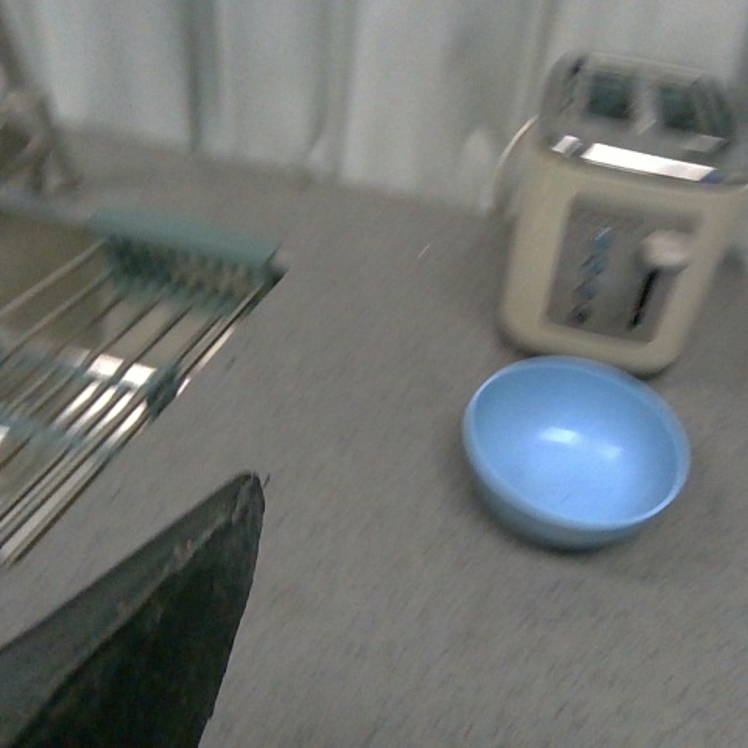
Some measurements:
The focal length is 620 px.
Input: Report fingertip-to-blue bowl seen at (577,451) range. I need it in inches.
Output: Around 13.6 inches.
